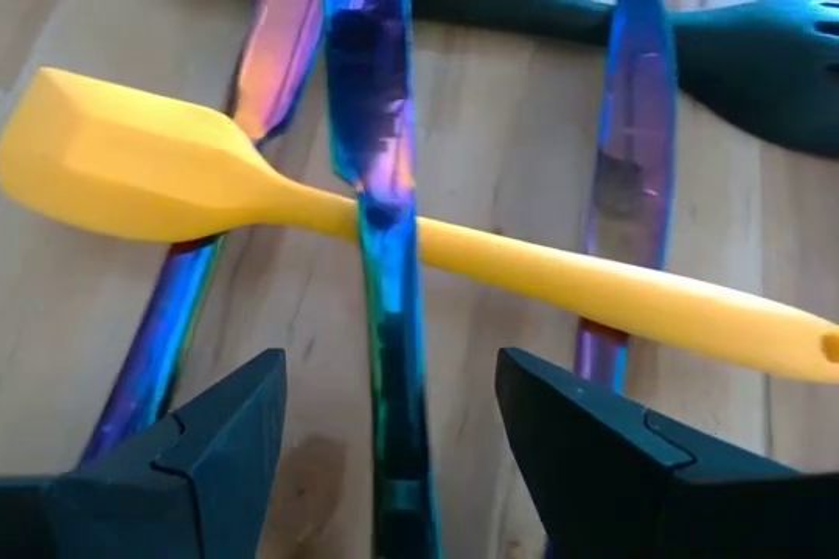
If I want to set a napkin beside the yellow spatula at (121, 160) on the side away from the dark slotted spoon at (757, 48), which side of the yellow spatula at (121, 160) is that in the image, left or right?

left

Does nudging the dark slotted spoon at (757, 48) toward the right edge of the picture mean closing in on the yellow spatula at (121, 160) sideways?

no

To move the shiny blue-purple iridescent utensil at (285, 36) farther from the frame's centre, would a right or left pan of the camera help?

right

